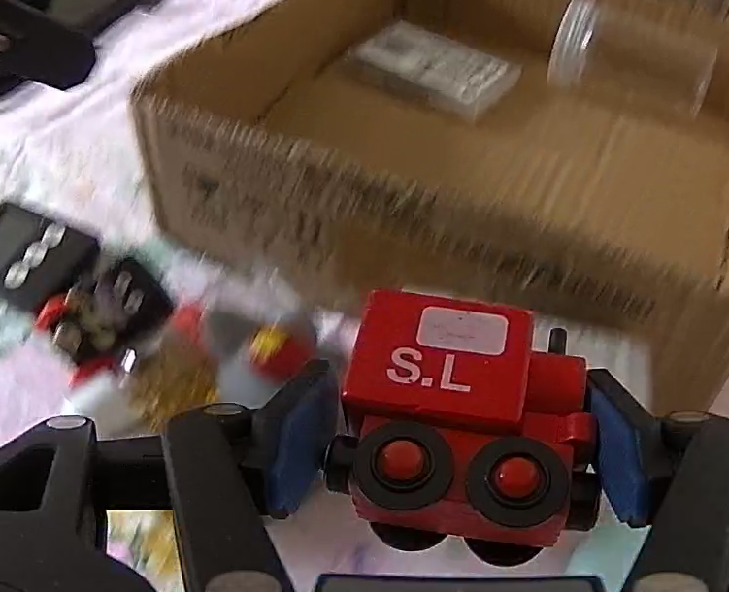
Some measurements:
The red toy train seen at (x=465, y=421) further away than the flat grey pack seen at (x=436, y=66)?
no
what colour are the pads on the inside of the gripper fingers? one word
blue
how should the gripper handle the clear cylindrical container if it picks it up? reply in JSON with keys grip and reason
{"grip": "gentle, around the sides", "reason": "thin clear walls could crack or dent if squeezed hard"}
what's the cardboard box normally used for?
storing or shipping things
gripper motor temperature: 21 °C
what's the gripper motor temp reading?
21 °C
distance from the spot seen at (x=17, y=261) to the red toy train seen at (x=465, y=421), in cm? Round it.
From the spot seen at (x=17, y=261) to the red toy train seen at (x=465, y=421) it is 26 cm.
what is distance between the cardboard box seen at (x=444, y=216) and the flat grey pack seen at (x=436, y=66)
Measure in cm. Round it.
In the real scene, the cardboard box seen at (x=444, y=216) and the flat grey pack seen at (x=436, y=66) are separated by 18 cm, point to point.
